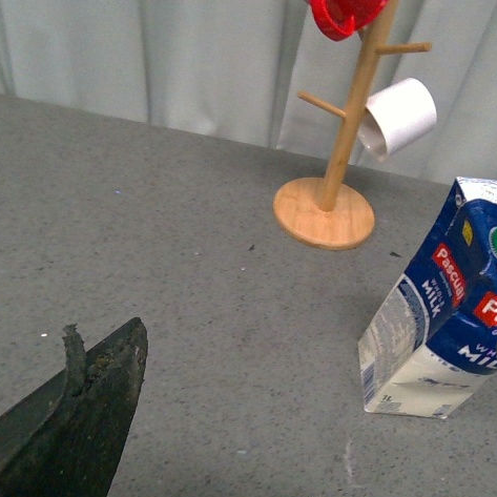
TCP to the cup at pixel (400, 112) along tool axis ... 14.7 inches
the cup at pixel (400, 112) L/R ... right
